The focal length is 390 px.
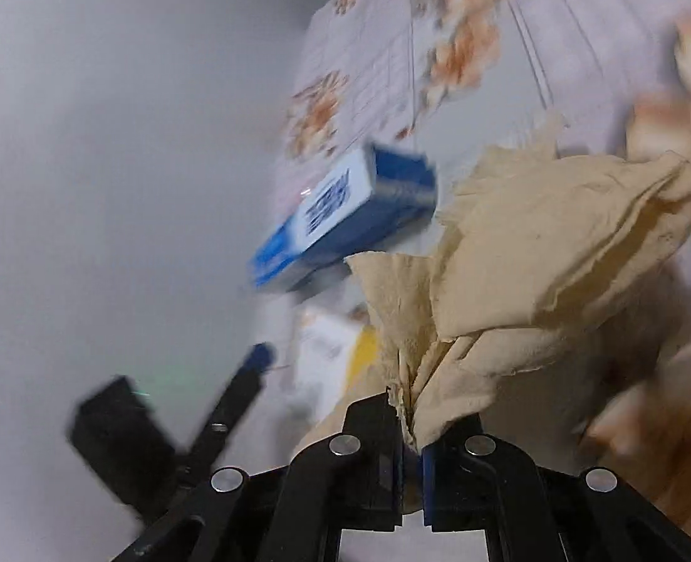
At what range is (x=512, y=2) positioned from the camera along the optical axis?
0.185 metres

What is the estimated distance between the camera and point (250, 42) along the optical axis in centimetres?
49.4

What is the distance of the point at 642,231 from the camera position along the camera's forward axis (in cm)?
6.5

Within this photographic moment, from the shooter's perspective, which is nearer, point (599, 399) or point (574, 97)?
point (599, 399)

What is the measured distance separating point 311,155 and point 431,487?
424 mm

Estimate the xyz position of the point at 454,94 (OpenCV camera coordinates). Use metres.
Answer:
(0.067, -0.123, 0.223)

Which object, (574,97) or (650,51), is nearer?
(650,51)

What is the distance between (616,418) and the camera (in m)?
0.101

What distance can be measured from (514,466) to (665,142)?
125 millimetres

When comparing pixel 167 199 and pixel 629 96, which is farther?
pixel 167 199

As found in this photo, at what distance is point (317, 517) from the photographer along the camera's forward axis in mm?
59

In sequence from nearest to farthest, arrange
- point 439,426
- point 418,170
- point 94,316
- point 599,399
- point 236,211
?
point 439,426 → point 599,399 → point 418,170 → point 94,316 → point 236,211

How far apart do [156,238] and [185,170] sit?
0.285 ft

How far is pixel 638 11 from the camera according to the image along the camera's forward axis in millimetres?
104

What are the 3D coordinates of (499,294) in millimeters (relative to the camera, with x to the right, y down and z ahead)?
(32, 3, 77)

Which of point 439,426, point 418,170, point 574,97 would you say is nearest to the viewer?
point 439,426

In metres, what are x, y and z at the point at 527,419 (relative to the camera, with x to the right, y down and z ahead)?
(0.063, 0.050, 0.119)

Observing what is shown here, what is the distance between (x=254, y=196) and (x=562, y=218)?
1.358ft

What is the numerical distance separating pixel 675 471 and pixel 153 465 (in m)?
0.262

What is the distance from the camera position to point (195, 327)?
38.4 cm

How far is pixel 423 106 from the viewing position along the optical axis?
0.255 m

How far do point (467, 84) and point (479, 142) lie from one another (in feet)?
0.171

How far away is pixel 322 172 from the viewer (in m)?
0.402
